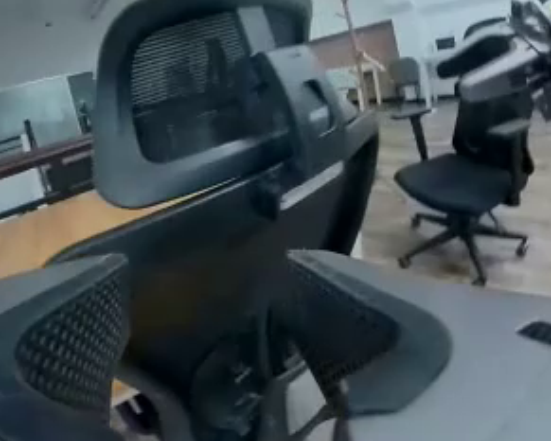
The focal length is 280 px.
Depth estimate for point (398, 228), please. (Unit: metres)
1.93 metres
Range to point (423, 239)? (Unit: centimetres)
178 centimetres
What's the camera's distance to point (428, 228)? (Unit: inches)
73 inches
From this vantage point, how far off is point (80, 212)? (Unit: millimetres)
982 millimetres
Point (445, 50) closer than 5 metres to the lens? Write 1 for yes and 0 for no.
1
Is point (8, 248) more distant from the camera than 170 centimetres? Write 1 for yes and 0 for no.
0
